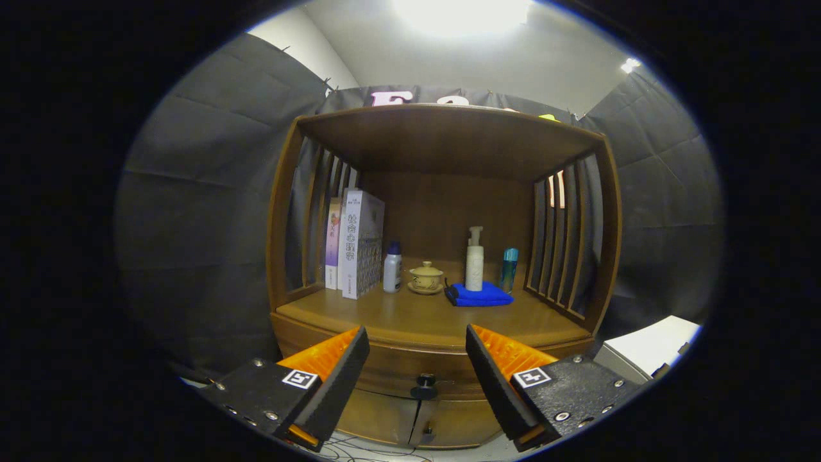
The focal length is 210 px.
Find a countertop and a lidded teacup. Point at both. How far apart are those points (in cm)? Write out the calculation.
Countertop: at (410, 314), depth ≈ 35.4 cm
Lidded teacup: at (426, 278), depth ≈ 46.3 cm
Gap in the image plane ≈ 6.3 cm
Depth gap = 46.3 - 35.4 = 10.9 cm
Straight-line distance = sqrt(gap in the image plane^2 + depth gap^2) = sqrt(6.3^2 + 10.9^2) = 12.6 cm
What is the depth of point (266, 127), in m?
0.673
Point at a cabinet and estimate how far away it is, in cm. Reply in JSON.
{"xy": [442, 224], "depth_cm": 58.0}
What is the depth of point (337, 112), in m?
0.255
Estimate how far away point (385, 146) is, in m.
0.391
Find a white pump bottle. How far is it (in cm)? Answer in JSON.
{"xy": [474, 260], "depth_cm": 48.7}
